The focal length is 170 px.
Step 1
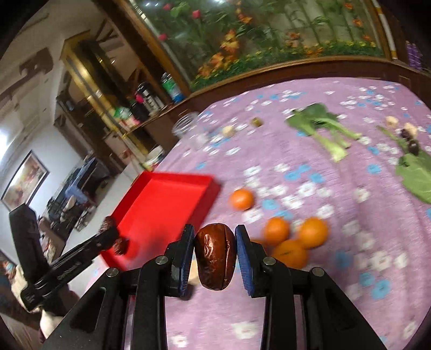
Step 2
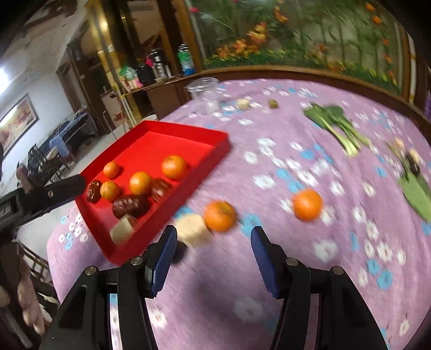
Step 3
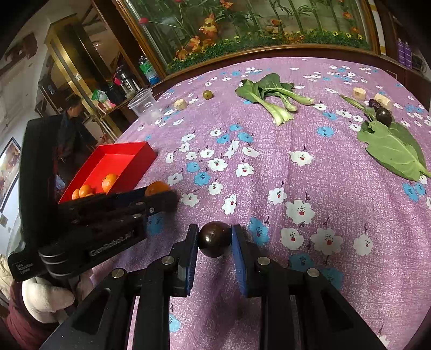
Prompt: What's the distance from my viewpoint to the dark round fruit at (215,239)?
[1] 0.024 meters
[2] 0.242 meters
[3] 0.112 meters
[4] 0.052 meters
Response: [3]

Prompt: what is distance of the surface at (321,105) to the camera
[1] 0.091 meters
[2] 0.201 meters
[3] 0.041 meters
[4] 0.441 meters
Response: [2]

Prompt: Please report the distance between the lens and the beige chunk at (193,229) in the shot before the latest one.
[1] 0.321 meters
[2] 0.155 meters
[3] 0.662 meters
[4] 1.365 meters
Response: [2]

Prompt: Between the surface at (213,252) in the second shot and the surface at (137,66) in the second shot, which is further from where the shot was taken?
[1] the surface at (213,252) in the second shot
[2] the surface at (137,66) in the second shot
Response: [2]

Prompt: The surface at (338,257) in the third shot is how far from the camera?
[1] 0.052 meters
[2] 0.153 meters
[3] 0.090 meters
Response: [3]

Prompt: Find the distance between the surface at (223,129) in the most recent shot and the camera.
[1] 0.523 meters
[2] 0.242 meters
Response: [2]

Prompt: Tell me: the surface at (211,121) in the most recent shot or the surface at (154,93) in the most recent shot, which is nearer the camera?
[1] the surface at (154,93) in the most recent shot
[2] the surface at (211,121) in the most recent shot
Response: [2]

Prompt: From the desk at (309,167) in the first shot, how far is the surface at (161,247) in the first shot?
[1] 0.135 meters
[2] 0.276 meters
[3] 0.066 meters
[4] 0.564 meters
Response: [2]

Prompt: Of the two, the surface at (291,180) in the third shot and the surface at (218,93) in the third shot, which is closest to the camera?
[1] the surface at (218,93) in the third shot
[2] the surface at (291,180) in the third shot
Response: [2]

